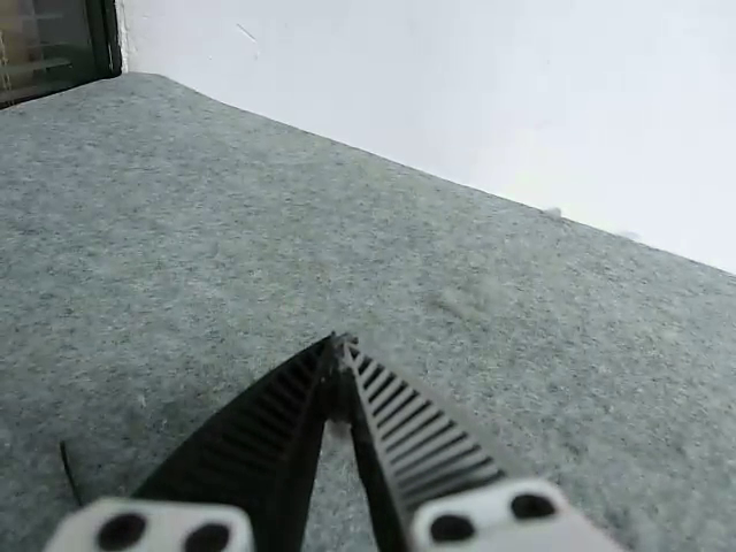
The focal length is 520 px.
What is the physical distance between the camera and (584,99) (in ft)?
1.274

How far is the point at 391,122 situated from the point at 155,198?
20.9cm

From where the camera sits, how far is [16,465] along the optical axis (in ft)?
0.667

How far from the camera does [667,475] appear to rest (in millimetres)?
249

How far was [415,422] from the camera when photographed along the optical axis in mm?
99

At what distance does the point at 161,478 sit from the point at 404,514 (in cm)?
4.0

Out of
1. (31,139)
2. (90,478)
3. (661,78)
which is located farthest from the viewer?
(31,139)

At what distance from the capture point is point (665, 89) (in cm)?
36.5

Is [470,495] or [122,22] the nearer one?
[470,495]

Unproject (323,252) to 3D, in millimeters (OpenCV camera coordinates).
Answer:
(-30, -16, 346)

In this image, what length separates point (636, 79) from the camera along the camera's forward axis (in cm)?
36.9

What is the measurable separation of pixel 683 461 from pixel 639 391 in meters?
0.044

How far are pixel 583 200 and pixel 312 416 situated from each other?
0.382 m

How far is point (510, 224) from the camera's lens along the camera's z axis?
0.416m

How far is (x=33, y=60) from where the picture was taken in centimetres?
48.3

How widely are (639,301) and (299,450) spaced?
1.089ft

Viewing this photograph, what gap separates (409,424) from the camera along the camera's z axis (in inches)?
3.87

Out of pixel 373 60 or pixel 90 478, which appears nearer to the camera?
pixel 90 478

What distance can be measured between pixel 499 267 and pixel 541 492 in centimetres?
29.7

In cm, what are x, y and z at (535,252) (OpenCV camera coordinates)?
(12.6, -1.8, 38.9)

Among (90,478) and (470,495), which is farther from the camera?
(90,478)

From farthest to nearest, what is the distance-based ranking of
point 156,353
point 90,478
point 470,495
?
point 156,353 > point 90,478 > point 470,495

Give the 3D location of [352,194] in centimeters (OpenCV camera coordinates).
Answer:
(-1.2, -6.5, 41.2)
